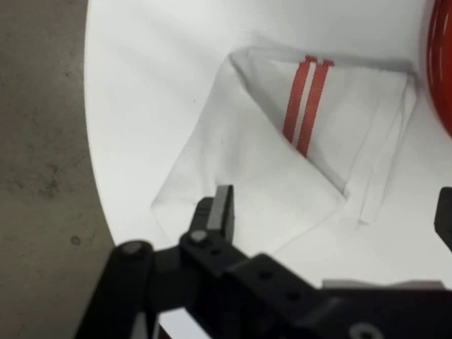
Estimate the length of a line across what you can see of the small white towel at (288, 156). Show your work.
Physical size: about 17.1 cm
Edges: (191, 134), (386, 178)
Apparent size = sqrt((386 - 191)^2 + (178 - 134)^2) = 200 px
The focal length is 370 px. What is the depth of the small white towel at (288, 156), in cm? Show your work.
Distance from the camera = focal length * physical size / apparent size = 370 * 17.1 / 200 = 31.6 cm
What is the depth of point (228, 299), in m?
0.09
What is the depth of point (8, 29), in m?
0.96
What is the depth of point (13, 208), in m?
1.16
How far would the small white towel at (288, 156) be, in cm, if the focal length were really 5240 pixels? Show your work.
Distance from the camera = focal length * physical size / apparent size = 5240 * 17.1 / 200 = 448.0 cm
